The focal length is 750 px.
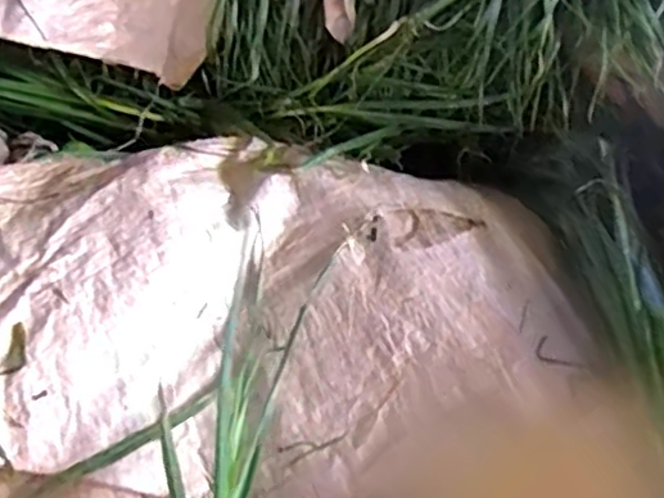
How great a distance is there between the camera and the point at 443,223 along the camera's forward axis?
774 mm

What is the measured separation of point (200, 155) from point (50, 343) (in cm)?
31.0

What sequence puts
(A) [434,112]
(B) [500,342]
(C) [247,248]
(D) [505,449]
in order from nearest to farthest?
(D) [505,449] < (B) [500,342] < (C) [247,248] < (A) [434,112]

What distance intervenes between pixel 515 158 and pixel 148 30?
0.51 meters

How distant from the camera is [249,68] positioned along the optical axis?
1000 millimetres

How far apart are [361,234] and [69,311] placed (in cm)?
27.9

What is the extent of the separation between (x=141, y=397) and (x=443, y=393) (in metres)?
0.24

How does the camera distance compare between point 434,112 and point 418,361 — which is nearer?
point 418,361

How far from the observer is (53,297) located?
0.67 metres

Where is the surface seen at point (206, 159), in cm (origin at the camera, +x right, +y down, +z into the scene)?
(-14.3, -10.3, 86.8)

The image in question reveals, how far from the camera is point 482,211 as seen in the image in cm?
83.3

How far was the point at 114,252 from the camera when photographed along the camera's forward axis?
71.3cm

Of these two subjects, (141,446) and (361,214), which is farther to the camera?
(361,214)

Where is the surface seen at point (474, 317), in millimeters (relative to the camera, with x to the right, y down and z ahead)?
(127, 61, 659)

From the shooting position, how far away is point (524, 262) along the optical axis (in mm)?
739

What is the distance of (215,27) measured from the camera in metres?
0.98

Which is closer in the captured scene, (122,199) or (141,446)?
(141,446)

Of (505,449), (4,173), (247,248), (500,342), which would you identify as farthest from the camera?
(4,173)

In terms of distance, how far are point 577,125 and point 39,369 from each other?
2.164 ft

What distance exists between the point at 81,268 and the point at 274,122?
40.2cm

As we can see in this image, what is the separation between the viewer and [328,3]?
0.98m

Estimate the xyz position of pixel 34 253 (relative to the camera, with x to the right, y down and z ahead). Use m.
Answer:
(-0.273, 0.003, 0.719)

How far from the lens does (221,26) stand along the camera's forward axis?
3.207ft
